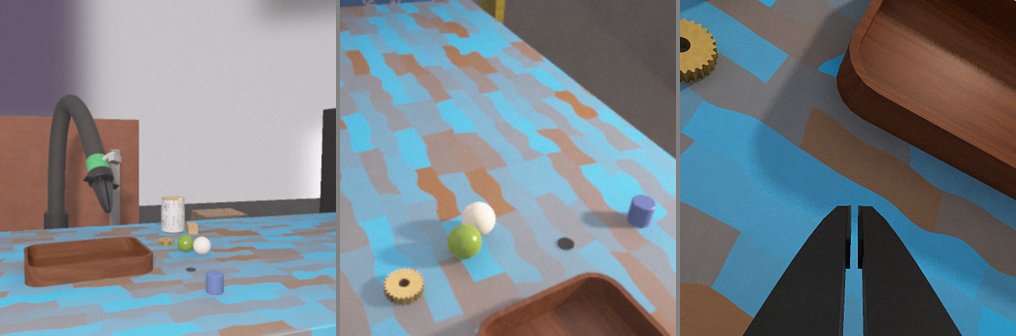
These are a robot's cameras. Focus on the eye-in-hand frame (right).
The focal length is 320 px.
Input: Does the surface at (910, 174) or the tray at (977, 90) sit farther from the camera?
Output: tray at (977, 90)
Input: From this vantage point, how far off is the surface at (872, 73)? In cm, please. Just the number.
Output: 27.7
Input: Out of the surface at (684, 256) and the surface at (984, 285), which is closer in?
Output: surface at (684, 256)
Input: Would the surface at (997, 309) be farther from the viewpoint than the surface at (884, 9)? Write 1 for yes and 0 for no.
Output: 0
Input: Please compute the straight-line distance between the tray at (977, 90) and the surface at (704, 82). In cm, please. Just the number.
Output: 23.8
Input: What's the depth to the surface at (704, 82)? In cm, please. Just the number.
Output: 23.5
